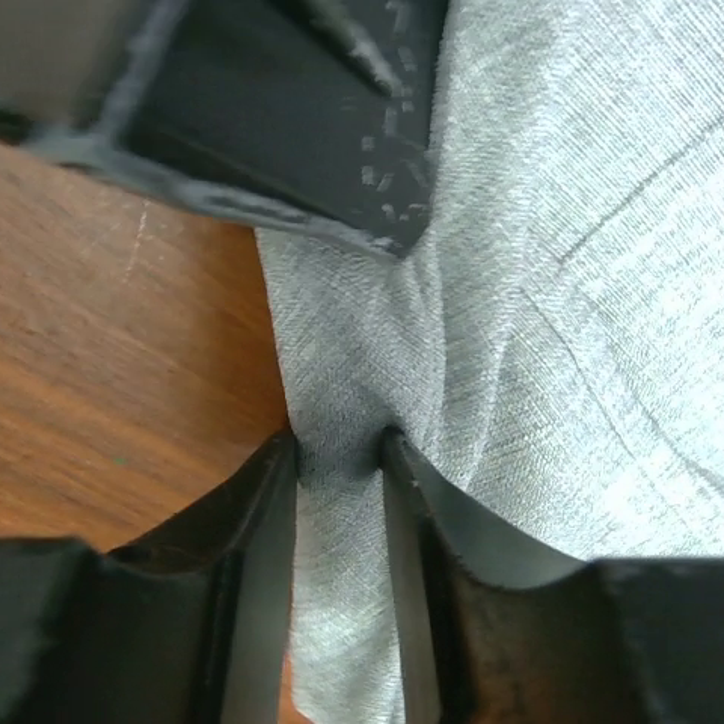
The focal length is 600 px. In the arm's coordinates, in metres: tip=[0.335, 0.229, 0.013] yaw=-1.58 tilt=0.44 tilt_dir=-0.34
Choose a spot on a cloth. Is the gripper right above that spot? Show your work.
Cloth: at (590, 343)
Where the gripper would land: (339, 442)
Error right in the picture ≈ 0.064 m
Error up in the picture ≈ 0.023 m
Picture right, in the arm's axes = (cos(yaw), sin(yaw)) = (cos(-1.58), sin(-1.58)) = (-0.009, -1.000)
Picture up, in the arm's axes = (-sin(yaw), cos(yaw)) = (1.000, -0.009)
Move = error right × picture right + error up × picture up = 0.064 × (-0.009, -1.000) + 0.023 × (1.000, -0.009) = (0.022, -0.064) m
Target = tip + move = (0.335, 0.229) + (0.022, -0.064) = (0.357, 0.165) m
Length of the move = √(0.022² + (-0.064)²) = 0.068 m
Lined up (within 0.02 m)? 0.068 ≥ 0.02, so no
